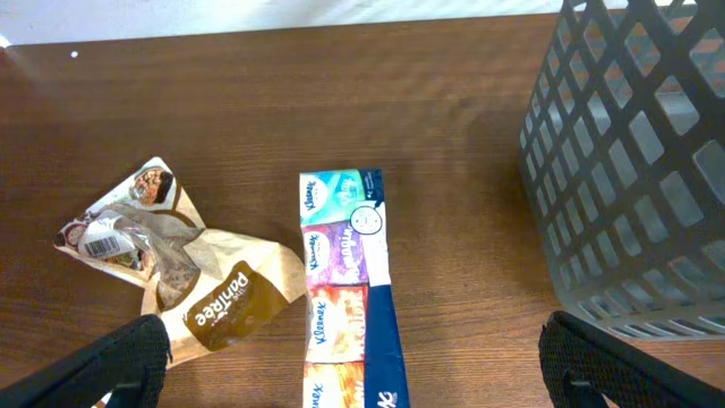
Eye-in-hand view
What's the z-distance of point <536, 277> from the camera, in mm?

Close to 338 mm.

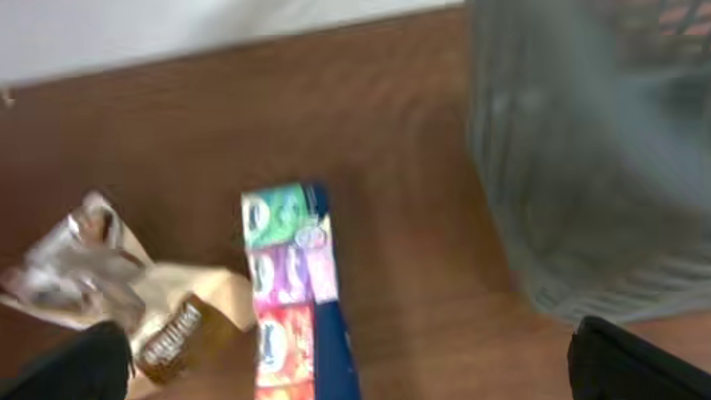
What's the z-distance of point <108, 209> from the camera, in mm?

Close to 409 mm.

